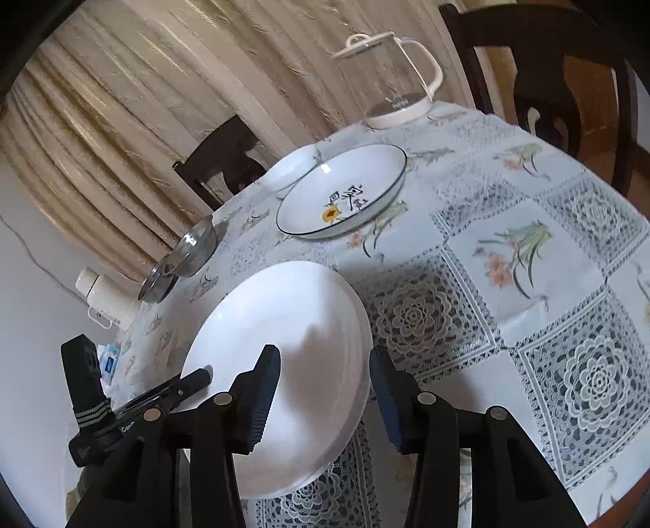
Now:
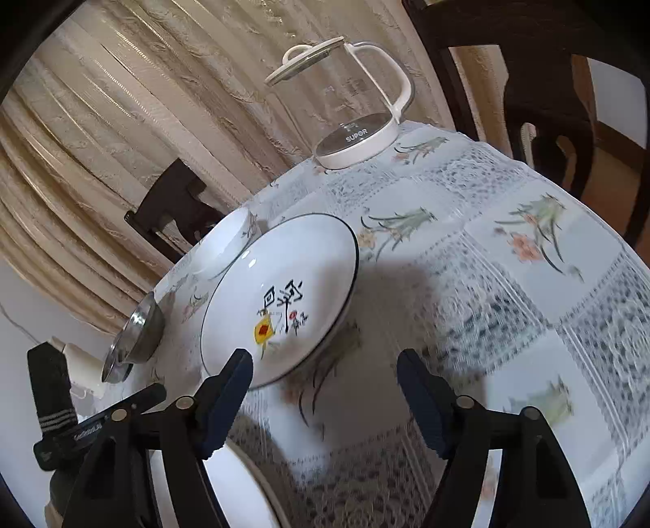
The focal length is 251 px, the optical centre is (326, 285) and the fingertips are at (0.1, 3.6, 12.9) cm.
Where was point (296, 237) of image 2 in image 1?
[358, 159]
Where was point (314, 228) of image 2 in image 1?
[376, 151]
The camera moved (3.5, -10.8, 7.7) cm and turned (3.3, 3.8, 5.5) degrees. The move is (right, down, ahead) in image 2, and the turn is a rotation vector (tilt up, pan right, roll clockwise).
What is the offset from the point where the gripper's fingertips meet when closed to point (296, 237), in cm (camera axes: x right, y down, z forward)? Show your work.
Same point in image 1: (358, 159)
Lens distortion: too large to triangulate
Depth ~ 24.6 cm
Right of the camera = (x - centre x) * depth / focal length = (296 - 326) * 24.6 / 251 = -2.9 cm
Down from the camera = (y - centre y) * depth / focal length = (237 - 285) * 24.6 / 251 = -4.7 cm
From the fingertips = (right, down, depth) - fingertips = (-2.9, -4.7, 24.6) - (0.1, 3.6, 12.9) = (-3.0, -8.3, 11.7) cm
If I closed now, would that point be between the fingertips? no
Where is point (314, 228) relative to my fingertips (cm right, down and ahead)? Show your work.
Same point in image 1: (376, 151)
Lens distortion: too large to triangulate
Depth ~ 23.0 cm
Right of the camera ~ -1.1 cm
Down from the camera ~ -5.4 cm
From the fingertips = (right, down, depth) - fingertips = (-1.1, -5.4, 23.0) - (0.1, 3.6, 12.9) = (-1.2, -9.0, 10.1) cm
If I closed now, would that point be between the fingertips? no
